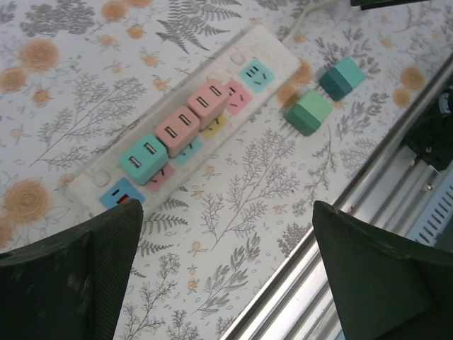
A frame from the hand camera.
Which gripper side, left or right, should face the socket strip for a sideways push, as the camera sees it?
left
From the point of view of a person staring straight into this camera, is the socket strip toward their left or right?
right
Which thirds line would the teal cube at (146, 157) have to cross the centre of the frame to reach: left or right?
right
